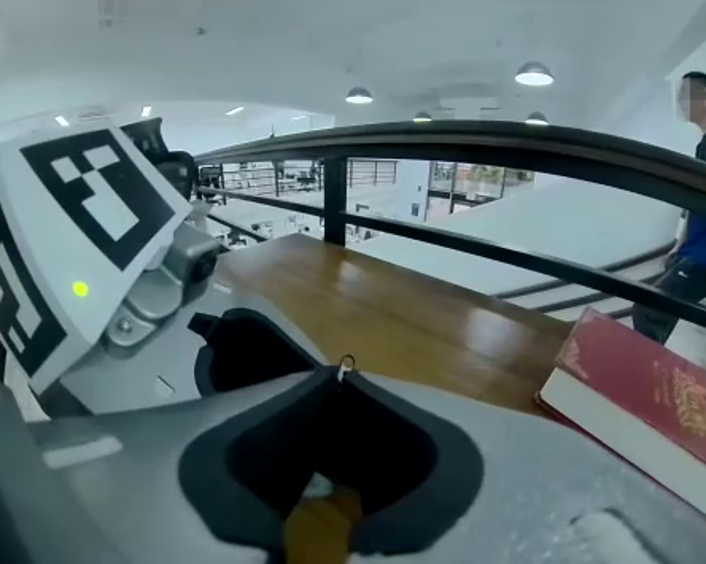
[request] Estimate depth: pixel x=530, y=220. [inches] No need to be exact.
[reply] Somewhere near 58in.
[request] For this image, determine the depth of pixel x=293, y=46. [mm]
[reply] Approximately 2705mm.
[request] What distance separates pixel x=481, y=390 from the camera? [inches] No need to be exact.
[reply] Somewhere near 9in.
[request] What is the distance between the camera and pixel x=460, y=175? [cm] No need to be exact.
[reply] Somewhere near 499cm.
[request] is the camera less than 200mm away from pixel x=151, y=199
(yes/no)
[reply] yes
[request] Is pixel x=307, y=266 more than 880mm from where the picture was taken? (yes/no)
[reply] no
